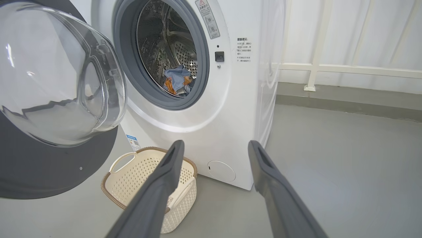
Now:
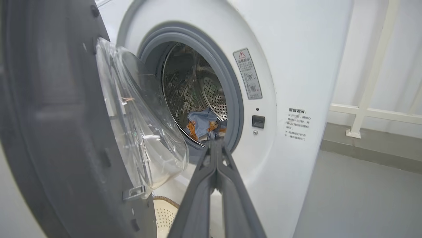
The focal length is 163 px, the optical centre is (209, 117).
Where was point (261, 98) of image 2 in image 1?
[219, 36]
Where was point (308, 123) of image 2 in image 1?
[250, 47]
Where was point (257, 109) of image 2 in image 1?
[217, 46]
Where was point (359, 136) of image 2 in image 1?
[314, 89]
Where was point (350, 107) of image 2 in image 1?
[306, 65]
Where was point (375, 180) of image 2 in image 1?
[325, 121]
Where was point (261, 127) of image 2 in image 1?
[222, 60]
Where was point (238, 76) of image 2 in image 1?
[201, 20]
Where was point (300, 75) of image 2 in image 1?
[241, 10]
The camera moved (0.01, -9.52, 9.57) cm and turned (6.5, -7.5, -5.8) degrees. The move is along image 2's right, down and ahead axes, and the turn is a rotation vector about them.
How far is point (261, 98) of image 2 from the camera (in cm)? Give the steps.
Match in image 1: (219, 36)
Lens distortion: small
Corrected for the turn = (219, 36) rotated by (-6.5, 7.5, 5.8) degrees = (247, 59)
Parallax in y = 59 - 98 = -39 px
Pixels from centre = 59 - 117 = -58 px
Depth = (focal length × move down - pixels from centre × move ahead) / parallax = (163 × (-9.52) - (-58) × 9.57) / (-39) = (-1551.76 - (-555.06)) / (-39) = -996.7 / (-39) = 25.6 cm
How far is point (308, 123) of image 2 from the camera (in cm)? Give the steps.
Match in image 1: (250, 47)
Lens distortion: small
Corrected for the turn = (250, 47) rotated by (-6.5, 7.5, 5.8) degrees = (278, 71)
Parallax in y = 71 - 123 = -52 px
Pixels from centre = 71 - 117 = -46 px
Depth = (focal length × move down - pixels from centre × move ahead) / parallax = (163 × (-9.52) - (-46) × 9.57) / (-52) = (-1551.76 - (-440.22)) / (-52) = -1111.54 / (-52) = 21.4 cm
